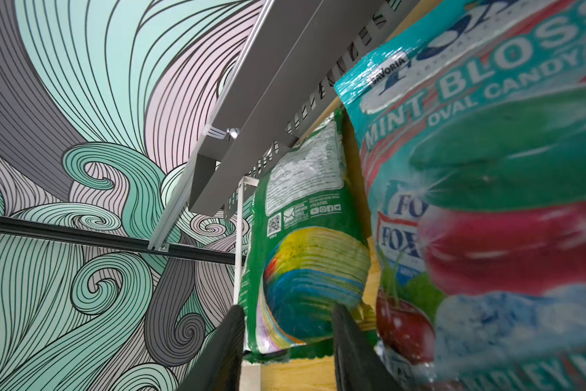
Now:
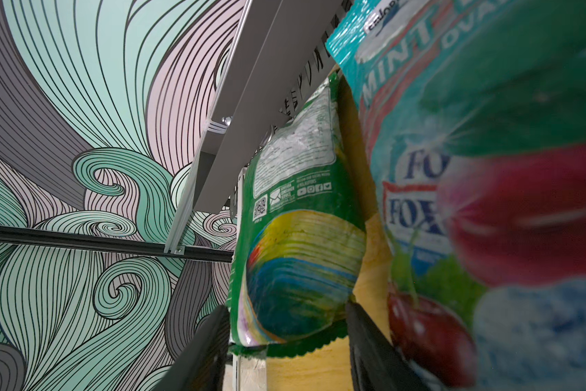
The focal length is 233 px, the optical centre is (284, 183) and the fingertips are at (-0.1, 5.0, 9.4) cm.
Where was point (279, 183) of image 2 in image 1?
[292, 203]
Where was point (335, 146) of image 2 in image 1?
[342, 173]
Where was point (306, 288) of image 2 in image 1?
[322, 295]
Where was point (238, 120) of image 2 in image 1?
[244, 135]
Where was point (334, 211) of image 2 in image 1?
[344, 229]
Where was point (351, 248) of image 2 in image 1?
[358, 261]
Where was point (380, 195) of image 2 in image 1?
[375, 222]
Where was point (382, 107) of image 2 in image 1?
[381, 155]
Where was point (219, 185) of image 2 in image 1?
[219, 191]
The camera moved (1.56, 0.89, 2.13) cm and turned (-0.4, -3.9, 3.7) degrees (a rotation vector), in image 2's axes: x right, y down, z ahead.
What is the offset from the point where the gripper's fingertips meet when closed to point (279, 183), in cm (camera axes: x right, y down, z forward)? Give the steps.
In image 1: (292, 203)
Lens distortion: small
Corrected for the turn = (292, 203) rotated by (0.4, 3.9, -3.7) degrees = (309, 200)
Parallax in x = 309 - 279 = 30 px
Pixels from centre = 309 - 284 = 25 px
Depth = (focal length * move right - pixels from centre * move ahead) / parallax = (233 * 1.56 - 25 * 2.13) / 30 = (363.48 - 53.25) / 30 = 310.23 / 30 = 10.3 cm
Right of the camera = (x - centre x) * depth / focal length = (279 - 284) * 10.3 / 233 = -0.2 cm
Down from the camera = (y - centre y) * depth / focal length = (183 - 183) * 10.3 / 233 = 0.0 cm
Offset = (right, down, depth) - fingertips = (-0.2, 0.0, 10.3) - (-0.1, 5.0, 9.4) = (-0.1, -5.0, 0.9) cm
If I closed now, would that point be between the fingertips? no
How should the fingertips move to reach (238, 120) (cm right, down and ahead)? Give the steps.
In image 1: (244, 135)
Lens distortion: small
Corrected for the turn = (244, 135) rotated by (0.4, 3.9, -3.7) degrees = (257, 136)
Parallax in x = 257 - 238 = 19 px
Pixels from centre = 257 - 284 = -27 px
Depth = (focal length * move right - pixels from centre * move ahead) / parallax = (233 * 1.56 - (-27) * 2.13) / 19 = (363.48 - (-57.51)) / 19 = 420.99 / 19 = 22.2 cm
Right of the camera ~ -4.4 cm
Down from the camera ~ -5.6 cm
Offset = (right, down, depth) - fingertips = (-4.4, -5.6, 22.2) - (-0.1, 5.0, 9.4) = (-4.3, -10.6, 12.8) cm
If I closed now, would that point be between the fingertips? no
